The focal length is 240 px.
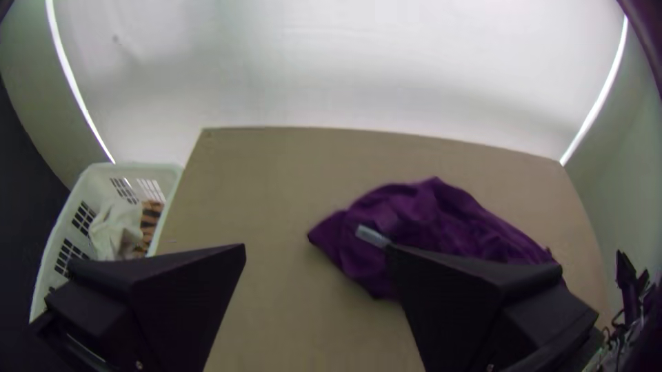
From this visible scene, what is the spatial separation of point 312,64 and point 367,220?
0.33 m

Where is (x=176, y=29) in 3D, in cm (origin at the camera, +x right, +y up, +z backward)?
(-27.7, 32.5, -33.7)

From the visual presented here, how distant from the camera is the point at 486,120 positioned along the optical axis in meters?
0.54

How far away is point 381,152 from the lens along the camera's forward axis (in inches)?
19.00

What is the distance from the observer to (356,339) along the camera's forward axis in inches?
10.55

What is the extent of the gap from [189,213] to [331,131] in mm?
340

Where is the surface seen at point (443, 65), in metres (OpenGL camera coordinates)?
(0.293, 0.282, -0.426)

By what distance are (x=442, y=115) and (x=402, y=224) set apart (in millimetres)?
401

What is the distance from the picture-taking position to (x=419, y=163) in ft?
1.54

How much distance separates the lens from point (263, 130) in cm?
51.5

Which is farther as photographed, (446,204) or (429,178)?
(429,178)

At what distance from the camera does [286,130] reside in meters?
0.52

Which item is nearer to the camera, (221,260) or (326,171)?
(221,260)

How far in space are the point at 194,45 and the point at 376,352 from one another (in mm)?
620

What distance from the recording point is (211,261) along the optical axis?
0.07 m

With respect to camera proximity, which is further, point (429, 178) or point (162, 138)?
point (162, 138)

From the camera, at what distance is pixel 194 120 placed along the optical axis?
20.84 inches

